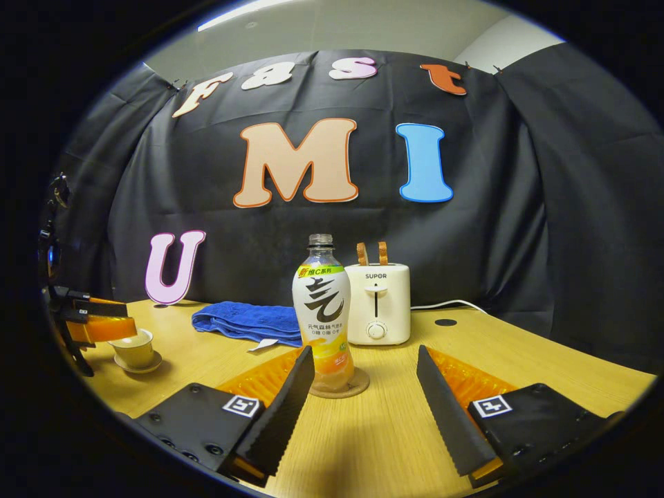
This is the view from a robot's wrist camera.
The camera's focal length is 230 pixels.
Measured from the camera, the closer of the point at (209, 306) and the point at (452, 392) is the point at (452, 392).
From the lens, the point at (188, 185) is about 0.717 m away.
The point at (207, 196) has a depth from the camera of 0.706 m.
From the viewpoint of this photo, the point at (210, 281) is 0.717 m away.
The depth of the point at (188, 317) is 0.514 m.
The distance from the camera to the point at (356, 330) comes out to 0.374 m.
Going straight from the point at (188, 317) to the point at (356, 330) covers 0.485 m.
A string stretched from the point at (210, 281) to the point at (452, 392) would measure 0.816 m.
